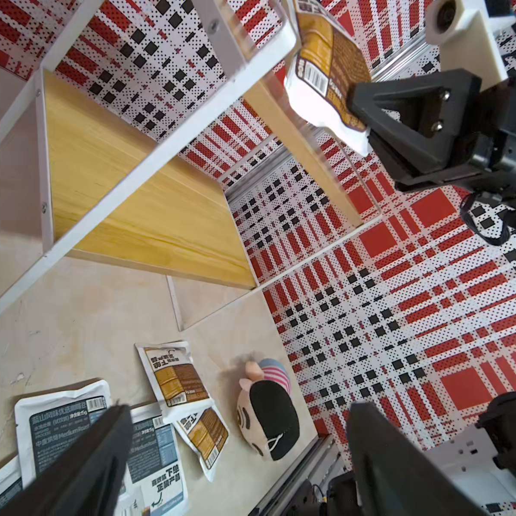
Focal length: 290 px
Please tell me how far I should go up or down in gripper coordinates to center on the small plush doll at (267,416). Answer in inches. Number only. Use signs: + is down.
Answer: 13.3
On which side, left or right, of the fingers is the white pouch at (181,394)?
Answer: left
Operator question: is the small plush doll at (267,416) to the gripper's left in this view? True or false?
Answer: False
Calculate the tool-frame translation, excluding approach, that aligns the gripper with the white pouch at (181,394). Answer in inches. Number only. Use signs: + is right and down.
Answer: [-3.0, 9.6]
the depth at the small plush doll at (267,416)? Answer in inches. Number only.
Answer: 18.3
